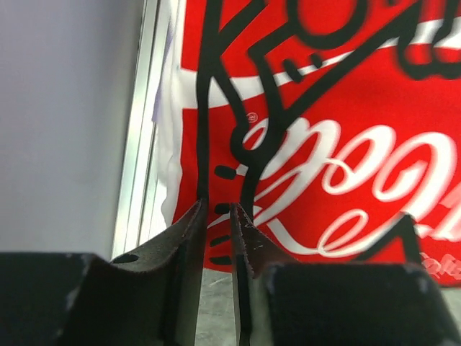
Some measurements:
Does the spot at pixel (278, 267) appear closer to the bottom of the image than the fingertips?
Yes.
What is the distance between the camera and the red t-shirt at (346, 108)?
About 14 cm.
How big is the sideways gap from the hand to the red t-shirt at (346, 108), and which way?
My estimate is 6 cm to the right.
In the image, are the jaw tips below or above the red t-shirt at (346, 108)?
In the image, the jaw tips are below the red t-shirt at (346, 108).
